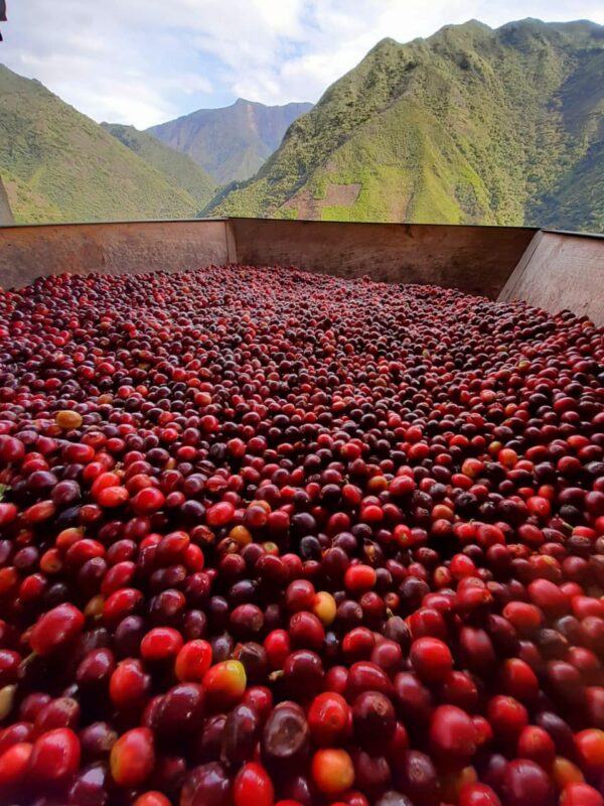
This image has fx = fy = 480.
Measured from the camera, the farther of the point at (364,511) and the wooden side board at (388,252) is the wooden side board at (388,252).
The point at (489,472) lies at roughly 116 cm from the camera.
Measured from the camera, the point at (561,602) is 108 cm away.
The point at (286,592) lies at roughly 109 cm from the camera.
